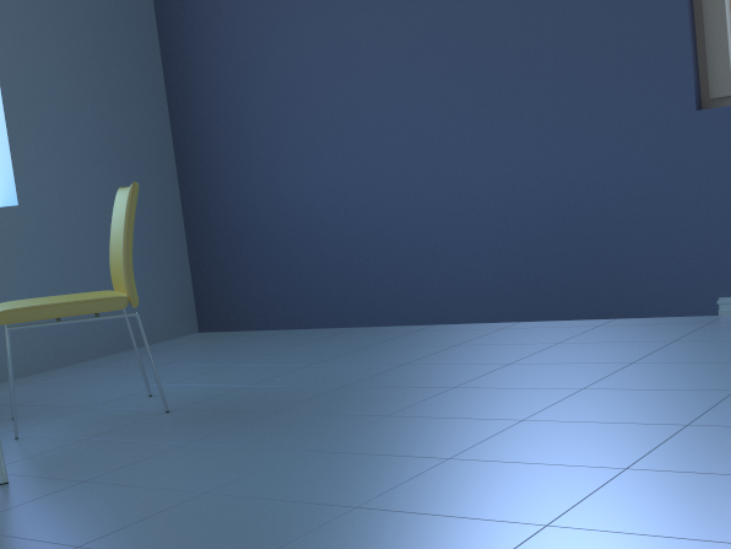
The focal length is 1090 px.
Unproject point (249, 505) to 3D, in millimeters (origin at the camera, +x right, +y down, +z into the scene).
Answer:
(-230, 458, 2132)

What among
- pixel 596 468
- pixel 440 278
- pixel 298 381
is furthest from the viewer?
pixel 440 278

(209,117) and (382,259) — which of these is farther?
(209,117)

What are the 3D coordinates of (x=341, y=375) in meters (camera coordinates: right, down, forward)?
(-0.08, 0.33, 3.57)

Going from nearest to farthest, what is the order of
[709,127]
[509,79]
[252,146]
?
[709,127] < [509,79] < [252,146]

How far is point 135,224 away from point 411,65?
150cm

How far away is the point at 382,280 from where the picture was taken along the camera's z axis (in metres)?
4.68

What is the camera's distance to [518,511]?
1916 millimetres

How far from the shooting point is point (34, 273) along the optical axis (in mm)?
4526

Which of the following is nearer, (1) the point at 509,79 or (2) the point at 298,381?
(2) the point at 298,381

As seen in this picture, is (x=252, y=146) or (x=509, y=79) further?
(x=252, y=146)

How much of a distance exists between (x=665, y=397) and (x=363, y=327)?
2.20 metres

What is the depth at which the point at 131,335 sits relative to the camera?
11.6 ft

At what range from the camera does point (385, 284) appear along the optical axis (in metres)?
4.68

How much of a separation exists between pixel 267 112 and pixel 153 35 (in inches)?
30.1

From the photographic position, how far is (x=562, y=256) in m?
4.21

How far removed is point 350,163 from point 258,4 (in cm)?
85

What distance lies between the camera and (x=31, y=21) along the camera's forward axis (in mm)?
4595

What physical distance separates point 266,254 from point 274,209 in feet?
0.71

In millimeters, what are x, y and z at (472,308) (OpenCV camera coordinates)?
(432, 141, 4457)

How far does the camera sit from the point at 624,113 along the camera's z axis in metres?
4.01

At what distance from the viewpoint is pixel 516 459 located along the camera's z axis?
226cm

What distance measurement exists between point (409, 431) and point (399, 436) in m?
0.05
